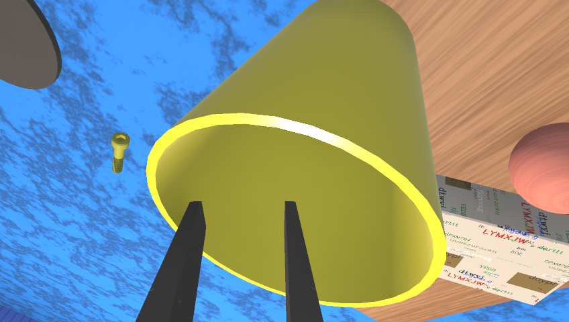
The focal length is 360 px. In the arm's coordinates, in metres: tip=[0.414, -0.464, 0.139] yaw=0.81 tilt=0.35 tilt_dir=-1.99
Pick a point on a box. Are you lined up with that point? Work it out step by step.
Box: at (502, 241)
Spot straight below the gripper: (307, 80)
Gap right in the picture: about 0.117 m
Gap up in the picture: about -0.059 m
Picture right, in the arm's axes = (cos(yaw), sin(yaw)) = (cos(0.81), sin(0.81)) = (0.689, 0.724)
Picture up, in the arm's axes = (-sin(yaw), cos(yaw)) = (-0.724, 0.689)
Move = gap right * picture right + gap up * picture up = 0.117 * (0.689, 0.724) + (-0.059) * (-0.724, 0.689) = (0.123, 0.044) m
Target = tip + move = (0.414, -0.464) + (0.123, 0.044) = (0.537, -0.420) m
Length of the move = sqrt(0.123^2 + 0.044^2) = 0.131 m
Lined up (within 0.02 m)? 0.131 >= 0.02, so no
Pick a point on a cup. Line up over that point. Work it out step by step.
Cup: at (338, 196)
Spot straight below the gripper: (307, 80)
Gap right in the picture: about 0.030 m
Gap up in the picture: about -0.020 m
Picture right, in the arm's axes = (cos(yaw), sin(yaw)) = (cos(0.81), sin(0.81)) = (0.689, 0.724)
Picture up, in the arm's axes = (-sin(yaw), cos(yaw)) = (-0.724, 0.689)
Move = gap right * picture right + gap up * picture up = 0.030 * (0.689, 0.724) + (-0.020) * (-0.724, 0.689) = (0.035, 0.008) m
Target = tip + move = (0.414, -0.464) + (0.035, 0.008) = (0.449, -0.456) m
Length of the move = sqrt(0.035^2 + 0.008^2) = 0.036 m
Lined up before the move (within 0.02 m)? 0.036 >= 0.02, so no
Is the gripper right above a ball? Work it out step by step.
Ball: at (543, 168)
Spot straight below the gripper: (307, 80)
Gap right in the picture: about 0.107 m
Gap up in the picture: about 0.001 m
Picture right, in the arm's axes = (cos(yaw), sin(yaw)) = (cos(0.81), sin(0.81)) = (0.689, 0.724)
Picture up, in the arm's axes = (-sin(yaw), cos(yaw)) = (-0.724, 0.689)
Move = gap right * picture right + gap up * picture up = 0.107 * (0.689, 0.724) + 0.001 * (-0.724, 0.689) = (0.073, 0.078) m
Target = tip + move = (0.414, -0.464) + (0.073, 0.078) = (0.487, -0.386) m
Length of the move = sqrt(0.073^2 + 0.078^2) = 0.107 m
Lined up (within 0.02 m)? 0.107 >= 0.02, so no
